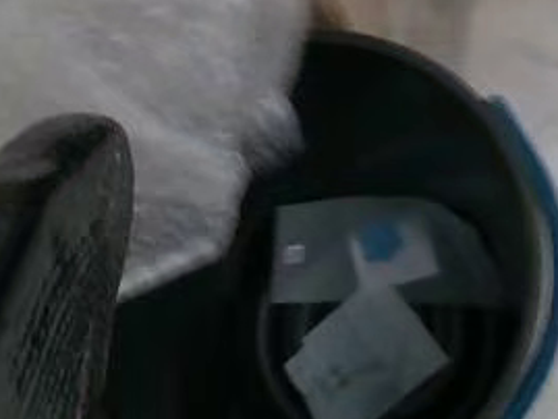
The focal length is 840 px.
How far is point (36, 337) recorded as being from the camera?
7.1 centimetres

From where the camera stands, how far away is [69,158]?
0.266 feet

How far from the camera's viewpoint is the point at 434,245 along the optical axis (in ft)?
2.25

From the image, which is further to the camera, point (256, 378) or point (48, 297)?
point (256, 378)

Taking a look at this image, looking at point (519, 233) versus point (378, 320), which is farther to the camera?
point (378, 320)

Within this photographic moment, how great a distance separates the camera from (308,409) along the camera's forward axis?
679 mm

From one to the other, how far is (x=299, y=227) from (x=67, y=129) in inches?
24.62

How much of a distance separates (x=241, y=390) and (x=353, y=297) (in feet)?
0.39

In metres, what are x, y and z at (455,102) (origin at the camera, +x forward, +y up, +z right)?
(0.481, 0.062, 0.103)

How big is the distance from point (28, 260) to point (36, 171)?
1.2 centimetres

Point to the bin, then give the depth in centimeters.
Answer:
[538,241], 44.9 centimeters

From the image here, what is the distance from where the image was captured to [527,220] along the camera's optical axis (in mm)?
450

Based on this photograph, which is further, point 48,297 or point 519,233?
point 519,233

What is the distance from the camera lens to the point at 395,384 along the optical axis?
659 mm

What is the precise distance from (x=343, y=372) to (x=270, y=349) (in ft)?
0.21

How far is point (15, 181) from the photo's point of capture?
7.5 centimetres

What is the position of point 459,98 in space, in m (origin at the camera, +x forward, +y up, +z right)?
(0.472, 0.064, 0.103)

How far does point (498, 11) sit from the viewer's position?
0.80 meters
